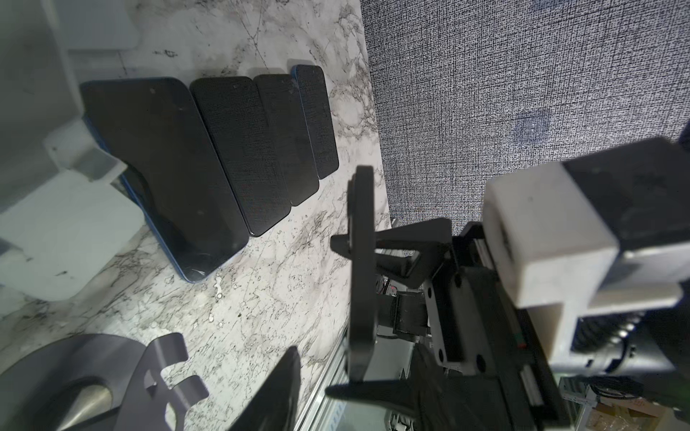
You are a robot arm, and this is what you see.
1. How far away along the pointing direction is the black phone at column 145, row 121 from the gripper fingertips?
around 123 mm
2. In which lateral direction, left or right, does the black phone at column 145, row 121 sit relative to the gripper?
left
